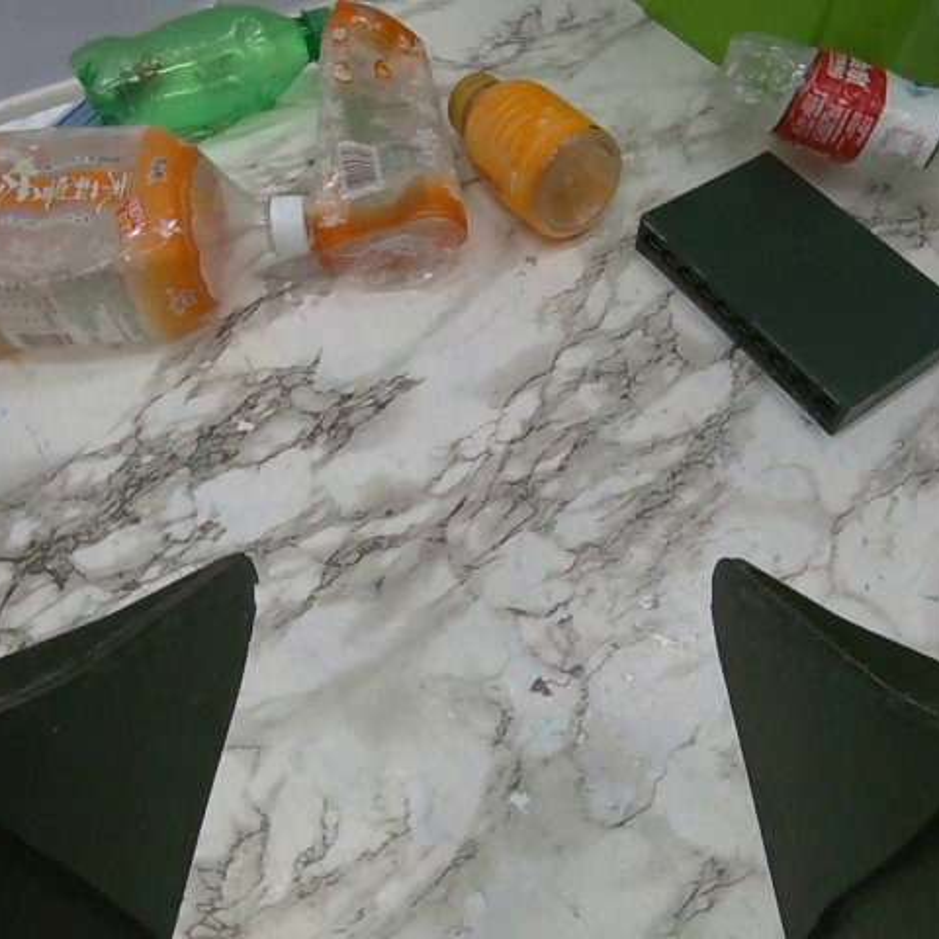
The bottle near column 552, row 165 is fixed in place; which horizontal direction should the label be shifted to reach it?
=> left
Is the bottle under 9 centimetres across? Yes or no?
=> Yes
